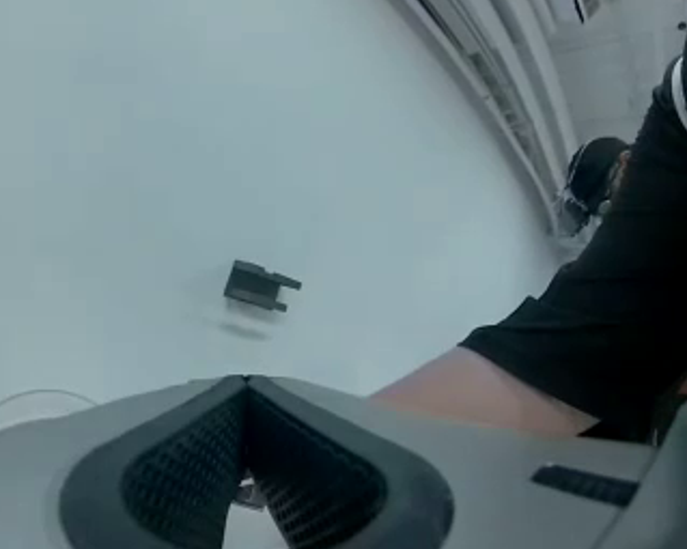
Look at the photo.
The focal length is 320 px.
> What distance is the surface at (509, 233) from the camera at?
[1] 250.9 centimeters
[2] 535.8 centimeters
[1]
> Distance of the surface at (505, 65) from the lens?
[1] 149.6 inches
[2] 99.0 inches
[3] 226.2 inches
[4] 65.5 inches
[4]
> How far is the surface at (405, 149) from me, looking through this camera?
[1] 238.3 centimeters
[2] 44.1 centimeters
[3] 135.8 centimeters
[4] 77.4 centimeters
[3]
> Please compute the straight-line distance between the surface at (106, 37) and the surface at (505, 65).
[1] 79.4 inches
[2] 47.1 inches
[1]
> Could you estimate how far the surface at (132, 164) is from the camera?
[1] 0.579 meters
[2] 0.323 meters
[1]
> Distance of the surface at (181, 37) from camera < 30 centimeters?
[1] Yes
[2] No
[2]
